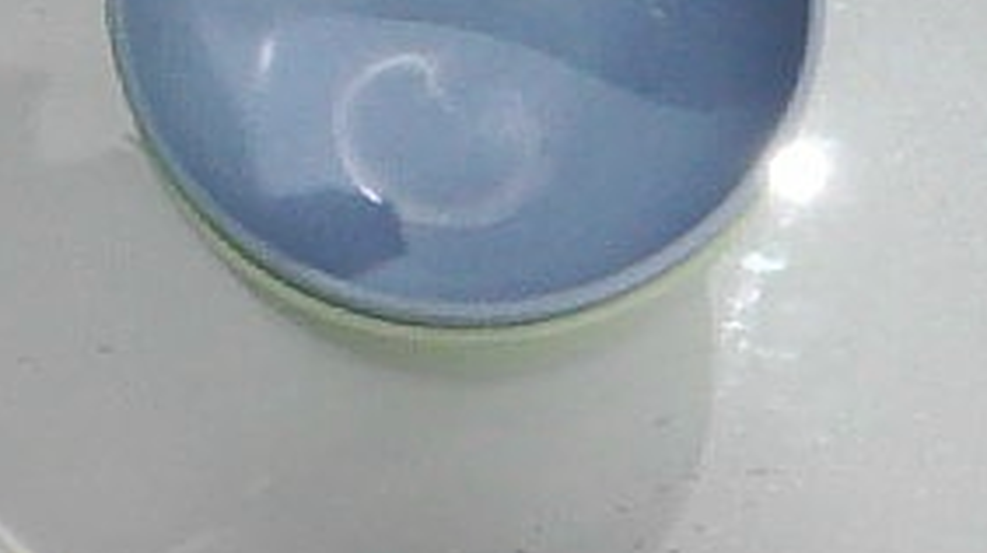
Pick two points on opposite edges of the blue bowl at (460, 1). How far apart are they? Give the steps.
Real size ~ 13.3 cm
Edges: (110, 5), (810, 5)
Size in the image = 810 - 110 = 700 px
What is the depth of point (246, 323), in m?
0.38
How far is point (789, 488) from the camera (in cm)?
36.4
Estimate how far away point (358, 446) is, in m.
0.37
